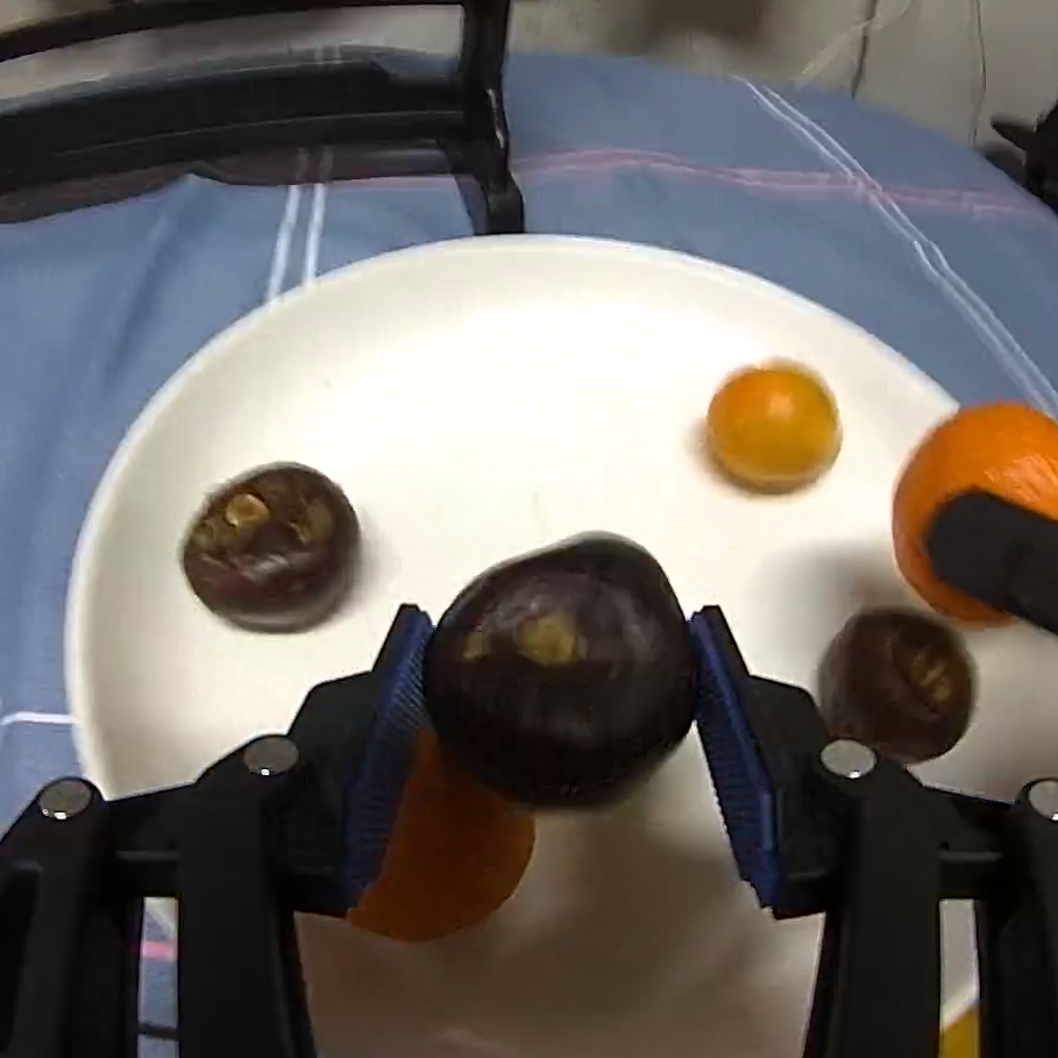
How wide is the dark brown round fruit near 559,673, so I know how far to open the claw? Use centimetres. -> 4.3
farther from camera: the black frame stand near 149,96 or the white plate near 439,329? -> black frame stand
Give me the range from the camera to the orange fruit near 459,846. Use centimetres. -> 10.2
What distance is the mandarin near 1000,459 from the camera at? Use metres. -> 0.115
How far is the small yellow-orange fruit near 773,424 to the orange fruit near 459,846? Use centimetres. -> 13.9
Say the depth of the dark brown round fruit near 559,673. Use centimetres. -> 10.2
